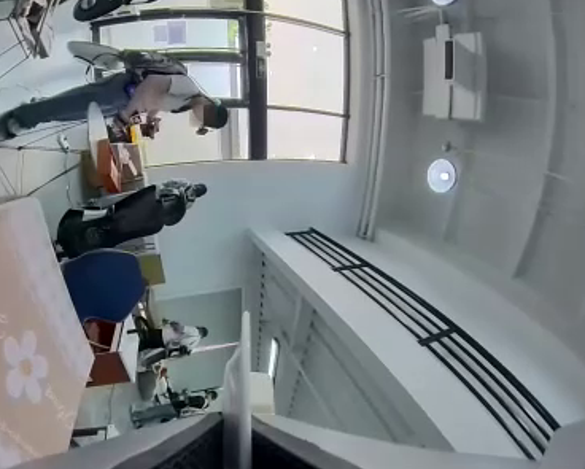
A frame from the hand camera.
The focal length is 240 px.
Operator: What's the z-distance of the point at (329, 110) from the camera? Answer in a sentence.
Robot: That's 4.58 m.
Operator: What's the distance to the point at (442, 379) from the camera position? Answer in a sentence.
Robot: It's about 1.51 m away.
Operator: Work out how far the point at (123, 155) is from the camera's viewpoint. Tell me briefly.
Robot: Roughly 2.67 m from the viewpoint.
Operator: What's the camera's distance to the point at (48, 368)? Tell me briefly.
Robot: Around 0.33 m.
